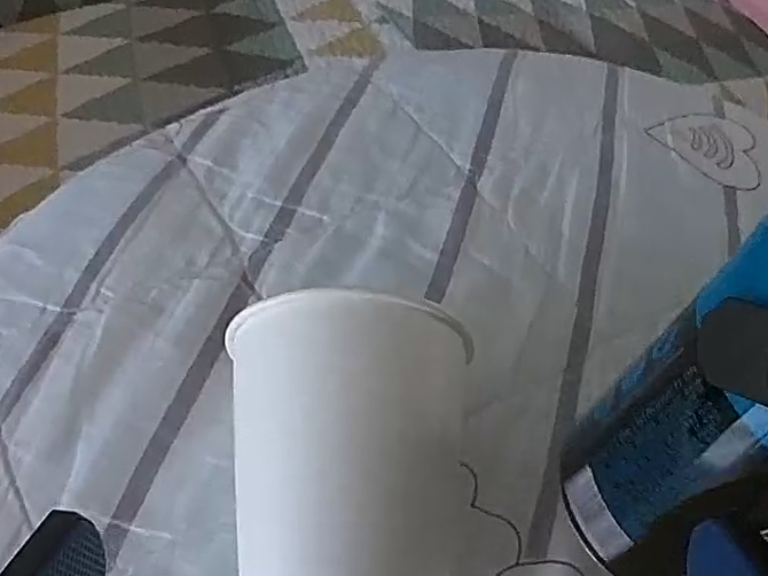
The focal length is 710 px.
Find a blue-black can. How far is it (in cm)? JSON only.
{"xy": [671, 450], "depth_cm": 15.8}
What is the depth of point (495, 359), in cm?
25.7
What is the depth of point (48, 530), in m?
0.10
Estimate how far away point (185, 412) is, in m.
0.23
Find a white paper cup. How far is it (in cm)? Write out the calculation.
Position in the image: (346, 382)
Endpoints: (235, 466), (459, 466)
Size in the image = 459 − 235 = 224 px
Actual size ≈ 5.9 cm
Depth = focal length × actual size / size in the image = 710 × 5.9 / 224 = 18.7 cm
